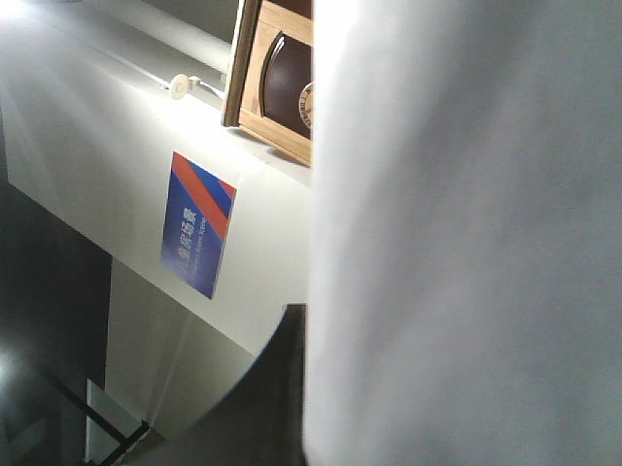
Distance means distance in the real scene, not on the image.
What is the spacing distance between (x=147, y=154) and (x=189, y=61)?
399mm

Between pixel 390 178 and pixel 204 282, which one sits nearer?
pixel 390 178

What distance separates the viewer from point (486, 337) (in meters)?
0.067

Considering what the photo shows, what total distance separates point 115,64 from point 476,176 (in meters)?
1.972

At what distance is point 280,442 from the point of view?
7.6 centimetres

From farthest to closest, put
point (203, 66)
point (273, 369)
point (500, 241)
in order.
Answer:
point (203, 66) > point (273, 369) > point (500, 241)

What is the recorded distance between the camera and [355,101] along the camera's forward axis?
0.070 m

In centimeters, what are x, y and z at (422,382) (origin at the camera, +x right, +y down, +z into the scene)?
(1.7, 2.5, 7.3)

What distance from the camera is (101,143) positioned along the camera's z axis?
195.2cm

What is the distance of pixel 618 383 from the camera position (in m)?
0.069

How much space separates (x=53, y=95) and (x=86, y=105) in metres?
0.193

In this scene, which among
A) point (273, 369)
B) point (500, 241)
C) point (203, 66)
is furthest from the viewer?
point (203, 66)

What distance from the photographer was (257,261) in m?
1.791

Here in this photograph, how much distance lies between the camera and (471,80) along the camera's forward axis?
6.1 centimetres

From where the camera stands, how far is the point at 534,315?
0.064m

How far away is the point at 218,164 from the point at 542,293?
1.659m

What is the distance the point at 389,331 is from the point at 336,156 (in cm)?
2.8

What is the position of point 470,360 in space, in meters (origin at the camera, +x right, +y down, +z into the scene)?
(0.023, 0.020, 0.069)

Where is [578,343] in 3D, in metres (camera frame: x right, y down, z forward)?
(0.035, 0.017, 0.064)

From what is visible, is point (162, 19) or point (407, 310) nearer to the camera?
point (407, 310)

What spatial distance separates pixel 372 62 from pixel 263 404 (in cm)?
5.8

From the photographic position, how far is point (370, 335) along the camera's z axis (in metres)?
0.076

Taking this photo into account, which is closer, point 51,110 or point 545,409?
point 545,409
